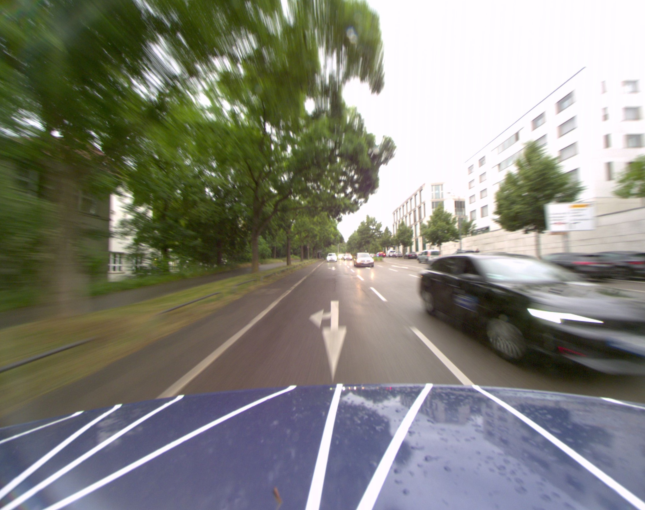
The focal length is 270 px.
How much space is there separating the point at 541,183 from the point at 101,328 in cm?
2642

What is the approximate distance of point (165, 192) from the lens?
17.9 m

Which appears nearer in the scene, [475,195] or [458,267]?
[458,267]

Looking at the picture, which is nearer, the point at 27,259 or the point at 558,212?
the point at 27,259

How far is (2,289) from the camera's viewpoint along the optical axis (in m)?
8.54

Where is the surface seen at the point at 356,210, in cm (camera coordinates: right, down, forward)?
(245, -313, 1839)

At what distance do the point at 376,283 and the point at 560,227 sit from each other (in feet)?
48.4

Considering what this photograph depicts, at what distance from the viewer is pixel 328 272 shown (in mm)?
21823

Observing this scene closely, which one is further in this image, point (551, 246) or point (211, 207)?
point (551, 246)

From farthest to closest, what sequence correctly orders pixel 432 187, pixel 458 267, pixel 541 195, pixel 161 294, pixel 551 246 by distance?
pixel 432 187
pixel 551 246
pixel 541 195
pixel 161 294
pixel 458 267

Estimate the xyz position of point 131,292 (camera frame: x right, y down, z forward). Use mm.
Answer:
(-8008, 1567, 11812)

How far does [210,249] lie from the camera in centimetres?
2563

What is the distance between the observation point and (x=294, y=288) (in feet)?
39.8

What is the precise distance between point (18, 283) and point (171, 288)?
4.55 m

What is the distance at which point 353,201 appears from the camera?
18.7 meters

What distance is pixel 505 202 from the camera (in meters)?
19.5

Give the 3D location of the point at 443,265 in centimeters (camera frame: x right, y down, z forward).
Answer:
(288, 24, 608)

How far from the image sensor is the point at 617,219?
1879 centimetres

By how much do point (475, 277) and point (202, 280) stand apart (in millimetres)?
14714

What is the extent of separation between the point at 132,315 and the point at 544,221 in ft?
83.0

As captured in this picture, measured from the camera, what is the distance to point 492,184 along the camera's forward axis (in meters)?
42.5

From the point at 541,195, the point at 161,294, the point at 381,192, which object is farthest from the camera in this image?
the point at 541,195

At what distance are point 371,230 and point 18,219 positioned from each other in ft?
139
